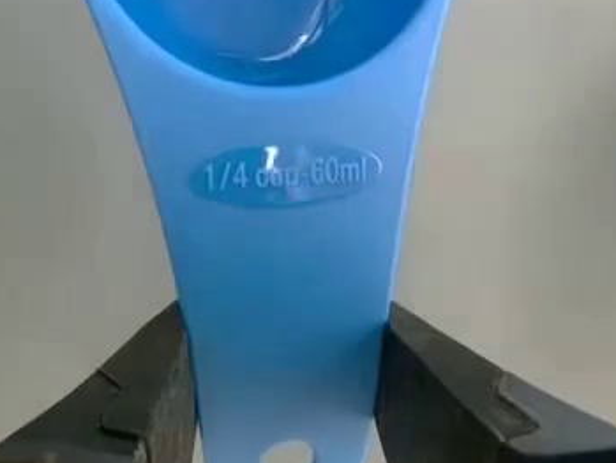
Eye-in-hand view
Prompt: Determine whether point column 613, row 15 is positioned at a distance of less than 75 mm from the camera. (Y/N)
Response: N

Prompt: Determine whether point column 535, row 301 is positioned at a distance of less than 60 mm from the camera. (Y/N)
Response: N

Prompt: Determine whether point column 187, row 366 is positioned at a distance of less than 30 mm from the camera. (Y/N)
Response: N

Prompt: Determine whether point column 426, row 419 is positioned at a distance of less than 100 mm from the camera. (Y/N)
Response: Y

